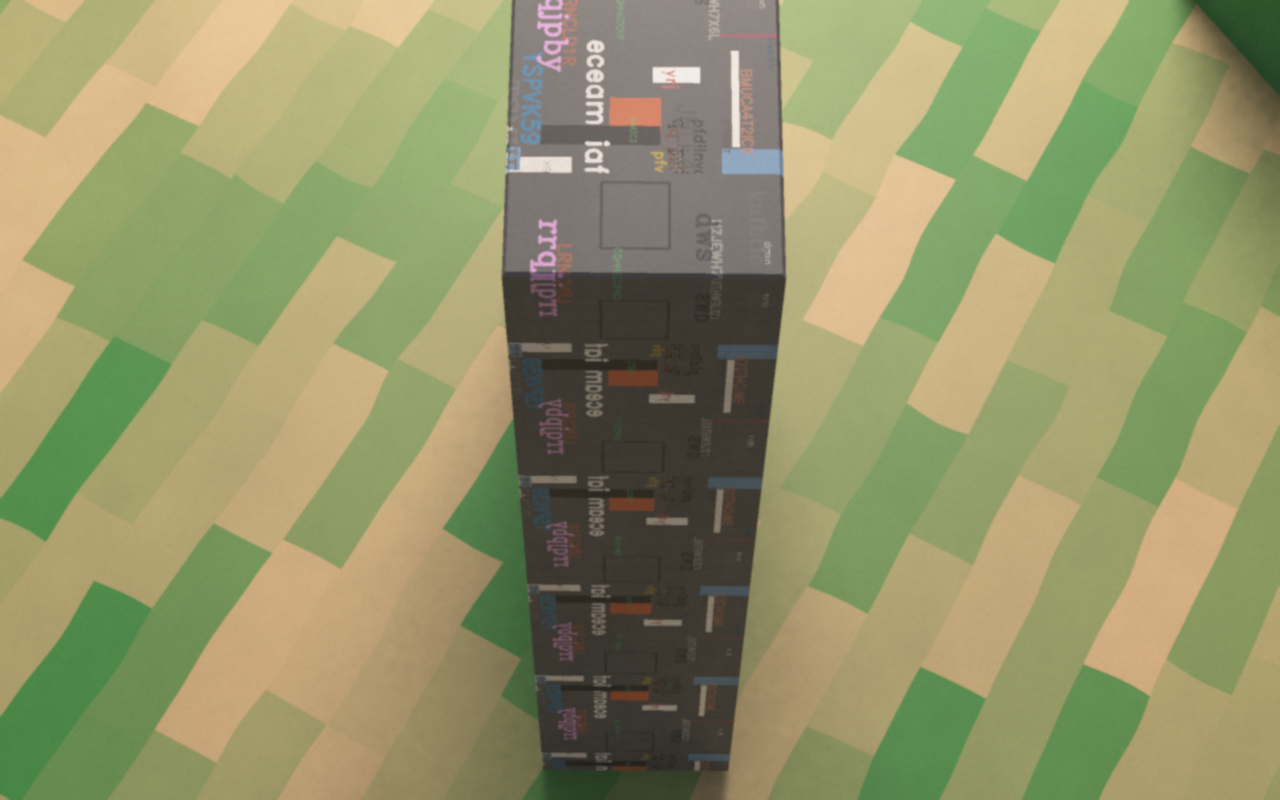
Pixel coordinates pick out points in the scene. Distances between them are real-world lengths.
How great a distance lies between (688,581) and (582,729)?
0.110m

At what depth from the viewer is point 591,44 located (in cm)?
50.1

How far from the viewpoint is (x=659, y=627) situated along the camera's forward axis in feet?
2.075

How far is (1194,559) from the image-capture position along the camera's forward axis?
30.12 inches

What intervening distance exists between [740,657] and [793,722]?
0.095m

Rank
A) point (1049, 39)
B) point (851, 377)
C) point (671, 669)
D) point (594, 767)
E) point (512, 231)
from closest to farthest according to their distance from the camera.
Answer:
point (512, 231) → point (671, 669) → point (594, 767) → point (851, 377) → point (1049, 39)

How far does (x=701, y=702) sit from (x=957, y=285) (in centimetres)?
19.9

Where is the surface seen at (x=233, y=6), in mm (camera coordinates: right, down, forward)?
(-143, -139, 862)

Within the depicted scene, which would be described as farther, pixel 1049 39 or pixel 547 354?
pixel 1049 39

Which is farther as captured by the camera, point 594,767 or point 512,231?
point 594,767

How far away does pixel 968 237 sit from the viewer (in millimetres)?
820

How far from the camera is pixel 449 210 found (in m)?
0.823

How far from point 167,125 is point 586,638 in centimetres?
29.3

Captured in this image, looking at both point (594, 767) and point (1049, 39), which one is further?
point (1049, 39)

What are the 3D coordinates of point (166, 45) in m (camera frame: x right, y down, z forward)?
(-0.165, -0.124, 0.854)

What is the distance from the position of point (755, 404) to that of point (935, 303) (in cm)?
29.6

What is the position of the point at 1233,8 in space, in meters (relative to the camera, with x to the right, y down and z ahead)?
(0.205, -0.135, 0.846)

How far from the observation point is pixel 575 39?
19.76 inches

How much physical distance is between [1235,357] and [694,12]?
35.2cm

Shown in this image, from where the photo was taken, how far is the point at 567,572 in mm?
602

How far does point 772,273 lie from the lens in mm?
476

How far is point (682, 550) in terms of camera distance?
590mm

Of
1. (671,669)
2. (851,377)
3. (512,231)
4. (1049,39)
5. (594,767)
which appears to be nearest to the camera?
(512,231)
